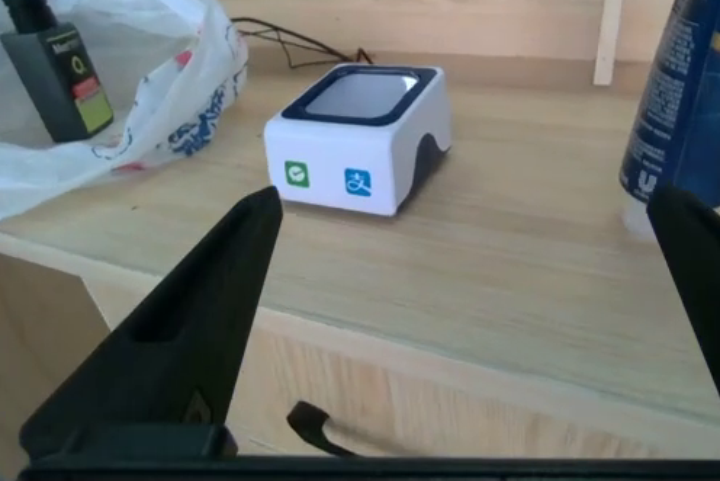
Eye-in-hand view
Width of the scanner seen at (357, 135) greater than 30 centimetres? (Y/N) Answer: N
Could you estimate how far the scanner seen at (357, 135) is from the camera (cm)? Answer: 28.7 centimetres
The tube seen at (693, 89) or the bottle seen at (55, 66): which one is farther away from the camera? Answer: The bottle
